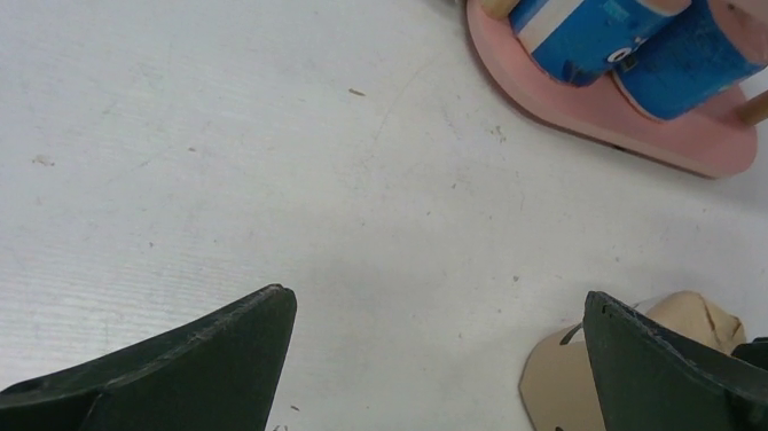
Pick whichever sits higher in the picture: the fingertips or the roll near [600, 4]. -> the roll near [600, 4]
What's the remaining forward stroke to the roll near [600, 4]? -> about 288 mm
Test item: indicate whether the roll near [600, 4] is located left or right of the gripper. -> right
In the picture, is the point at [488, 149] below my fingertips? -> no
